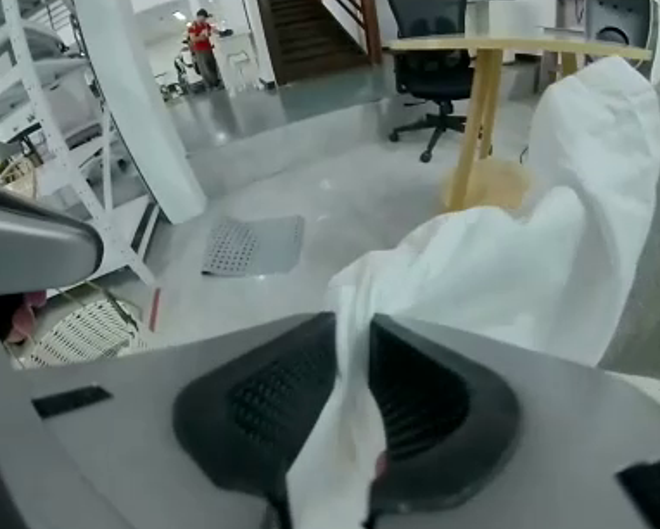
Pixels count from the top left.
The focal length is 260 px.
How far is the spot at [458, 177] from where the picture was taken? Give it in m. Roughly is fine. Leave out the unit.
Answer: 0.6
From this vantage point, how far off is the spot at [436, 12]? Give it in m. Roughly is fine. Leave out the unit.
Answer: 1.0
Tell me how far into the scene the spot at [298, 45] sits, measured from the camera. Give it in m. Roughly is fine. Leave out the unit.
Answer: 2.9
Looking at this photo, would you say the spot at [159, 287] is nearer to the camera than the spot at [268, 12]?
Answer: yep
